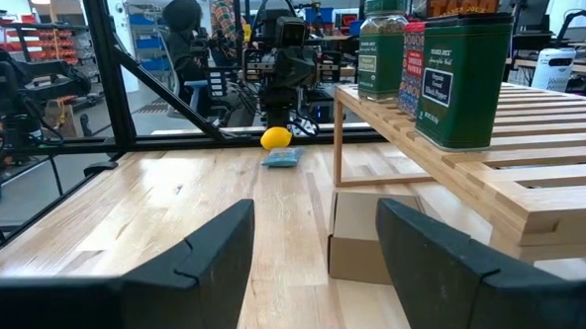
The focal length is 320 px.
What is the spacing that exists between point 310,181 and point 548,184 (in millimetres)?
419

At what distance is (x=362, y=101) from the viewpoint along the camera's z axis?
372mm

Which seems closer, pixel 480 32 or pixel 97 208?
pixel 480 32

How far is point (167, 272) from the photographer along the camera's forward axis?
0.059 m

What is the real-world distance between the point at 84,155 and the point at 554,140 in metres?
0.856

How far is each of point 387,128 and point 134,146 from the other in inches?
25.87

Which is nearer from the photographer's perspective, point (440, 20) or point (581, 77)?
point (440, 20)

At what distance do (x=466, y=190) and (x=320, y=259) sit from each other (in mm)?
224

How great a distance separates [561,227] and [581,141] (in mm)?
119

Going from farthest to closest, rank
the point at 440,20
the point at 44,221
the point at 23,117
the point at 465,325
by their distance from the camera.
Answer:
the point at 23,117 > the point at 44,221 > the point at 440,20 > the point at 465,325

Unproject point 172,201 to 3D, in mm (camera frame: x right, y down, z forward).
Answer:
(-194, 59, 513)

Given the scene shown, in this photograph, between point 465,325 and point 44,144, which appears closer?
point 465,325

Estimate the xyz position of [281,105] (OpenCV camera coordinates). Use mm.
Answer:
(-25, -132, 716)

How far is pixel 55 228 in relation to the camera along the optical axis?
17.51 inches

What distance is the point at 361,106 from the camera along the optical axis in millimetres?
366

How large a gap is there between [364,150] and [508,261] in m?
0.662

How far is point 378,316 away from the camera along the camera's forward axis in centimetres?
29.4

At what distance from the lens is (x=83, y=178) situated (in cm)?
61.5

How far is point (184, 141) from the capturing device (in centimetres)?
75.7

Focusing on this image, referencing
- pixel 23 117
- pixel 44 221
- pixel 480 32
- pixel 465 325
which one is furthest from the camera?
pixel 23 117

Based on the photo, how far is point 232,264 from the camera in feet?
0.251

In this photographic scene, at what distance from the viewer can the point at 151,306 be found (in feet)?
0.133

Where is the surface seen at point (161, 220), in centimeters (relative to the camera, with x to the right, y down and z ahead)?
(-18.9, 8.1, 45.8)
